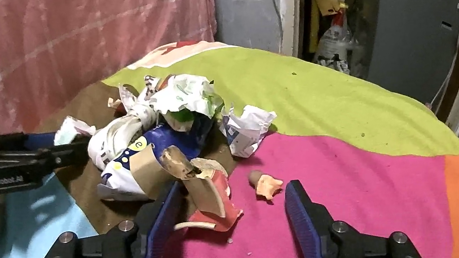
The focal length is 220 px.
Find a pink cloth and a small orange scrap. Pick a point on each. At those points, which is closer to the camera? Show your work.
Pink cloth: pixel (91, 9), depth ≈ 27.1 cm
Small orange scrap: pixel (268, 187), depth ≈ 12.8 cm
Compare the depths: 12.8 < 27.1
Closer: small orange scrap
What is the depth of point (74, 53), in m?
0.275
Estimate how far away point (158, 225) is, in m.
0.078
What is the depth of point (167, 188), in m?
0.106
